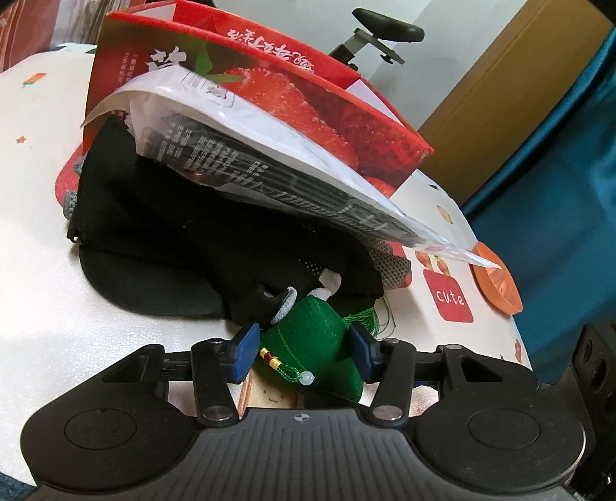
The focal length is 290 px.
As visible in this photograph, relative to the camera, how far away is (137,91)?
7.5 centimetres

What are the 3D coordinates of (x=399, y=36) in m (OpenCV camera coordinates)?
(0.292, -0.674, 0.643)

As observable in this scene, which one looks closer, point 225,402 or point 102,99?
point 225,402

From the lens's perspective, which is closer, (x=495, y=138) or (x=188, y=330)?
(x=188, y=330)

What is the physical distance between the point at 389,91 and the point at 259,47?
0.798m

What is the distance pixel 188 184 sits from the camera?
0.142 meters

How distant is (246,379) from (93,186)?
14.1 cm

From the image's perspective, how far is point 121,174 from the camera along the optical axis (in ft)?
0.406

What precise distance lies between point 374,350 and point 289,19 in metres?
1.201

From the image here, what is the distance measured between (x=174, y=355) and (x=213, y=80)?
0.174 m

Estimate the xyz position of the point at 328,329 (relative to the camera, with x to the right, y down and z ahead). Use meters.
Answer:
(0.013, 0.036, 0.145)

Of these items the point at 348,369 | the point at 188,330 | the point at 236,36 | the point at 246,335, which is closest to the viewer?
the point at 246,335

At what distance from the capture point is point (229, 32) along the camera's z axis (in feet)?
0.934

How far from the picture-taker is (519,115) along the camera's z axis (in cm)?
59.6

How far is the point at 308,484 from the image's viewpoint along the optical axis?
0.038 meters

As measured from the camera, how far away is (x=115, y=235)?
134 mm

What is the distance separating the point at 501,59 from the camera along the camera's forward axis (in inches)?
18.50

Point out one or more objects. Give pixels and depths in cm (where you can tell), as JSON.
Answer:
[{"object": "table", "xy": [35, 231]}, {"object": "green pouch", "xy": [314, 343], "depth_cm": 14.2}]
